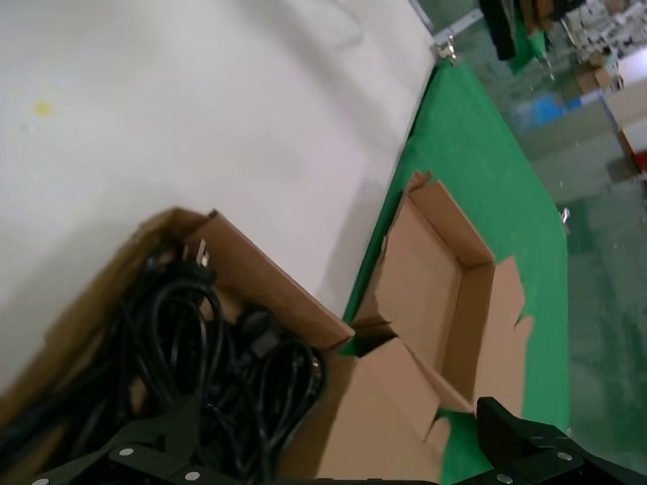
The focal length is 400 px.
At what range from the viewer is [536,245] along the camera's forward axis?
3.008ft

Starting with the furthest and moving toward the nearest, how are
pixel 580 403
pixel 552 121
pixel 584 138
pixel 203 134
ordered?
pixel 584 138 → pixel 552 121 → pixel 580 403 → pixel 203 134

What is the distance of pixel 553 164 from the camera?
13.701 ft

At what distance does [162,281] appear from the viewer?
283 mm

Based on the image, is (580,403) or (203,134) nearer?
(203,134)

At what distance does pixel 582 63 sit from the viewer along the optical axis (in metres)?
5.32

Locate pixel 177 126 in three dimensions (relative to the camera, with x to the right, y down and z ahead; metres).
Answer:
(-0.137, -0.109, 0.365)

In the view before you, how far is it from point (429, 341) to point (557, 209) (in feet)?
2.63

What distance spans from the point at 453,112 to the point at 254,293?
62.3 cm

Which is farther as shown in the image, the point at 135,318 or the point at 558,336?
the point at 558,336

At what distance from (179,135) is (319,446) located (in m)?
0.30

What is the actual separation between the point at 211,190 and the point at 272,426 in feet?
0.71

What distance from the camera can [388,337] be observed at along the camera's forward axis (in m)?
0.42

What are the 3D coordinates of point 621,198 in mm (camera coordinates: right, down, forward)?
(4152, -640, 5495)

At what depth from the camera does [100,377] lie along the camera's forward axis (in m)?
0.26

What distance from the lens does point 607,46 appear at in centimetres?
511.5

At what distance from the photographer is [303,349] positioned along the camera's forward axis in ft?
1.10

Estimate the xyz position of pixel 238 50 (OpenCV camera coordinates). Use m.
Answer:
(-0.099, -0.220, 0.447)

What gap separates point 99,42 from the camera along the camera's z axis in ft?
1.09

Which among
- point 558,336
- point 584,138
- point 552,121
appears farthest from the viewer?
point 584,138

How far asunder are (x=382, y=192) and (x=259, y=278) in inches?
11.59

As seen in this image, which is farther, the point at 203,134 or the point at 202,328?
the point at 203,134

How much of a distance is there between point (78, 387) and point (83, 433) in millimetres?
29
